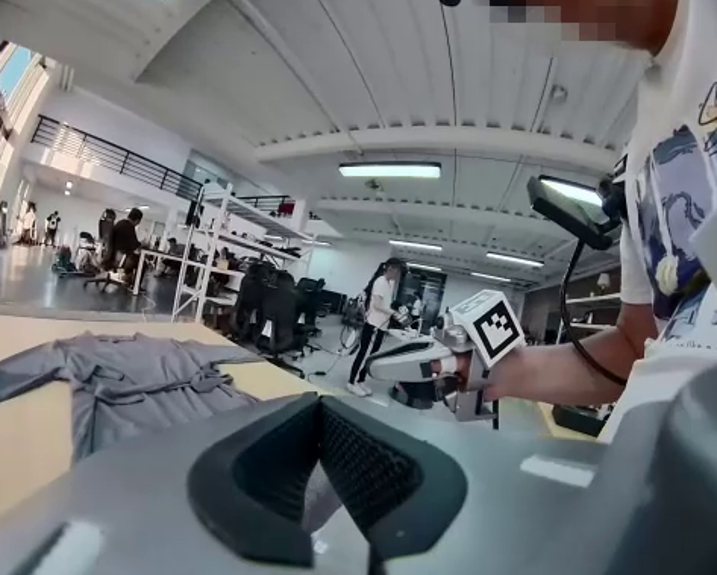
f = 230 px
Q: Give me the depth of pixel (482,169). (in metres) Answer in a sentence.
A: Pixel (482,169) sits about 2.54 metres away.
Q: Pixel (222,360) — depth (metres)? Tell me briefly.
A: About 0.69 metres.
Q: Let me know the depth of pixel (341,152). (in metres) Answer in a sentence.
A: I'd say 2.79 metres.
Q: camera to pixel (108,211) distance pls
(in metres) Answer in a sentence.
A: I'd say 1.93 metres.
